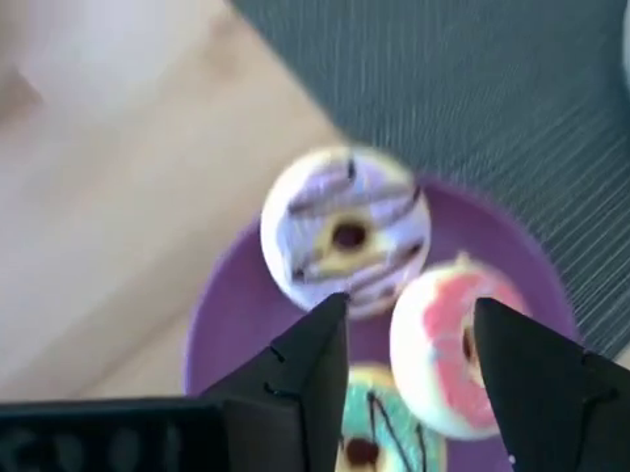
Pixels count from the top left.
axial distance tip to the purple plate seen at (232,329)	83 millimetres.
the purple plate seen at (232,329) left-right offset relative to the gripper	82 millimetres to the left.
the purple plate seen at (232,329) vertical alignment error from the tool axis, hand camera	57 millimetres down.
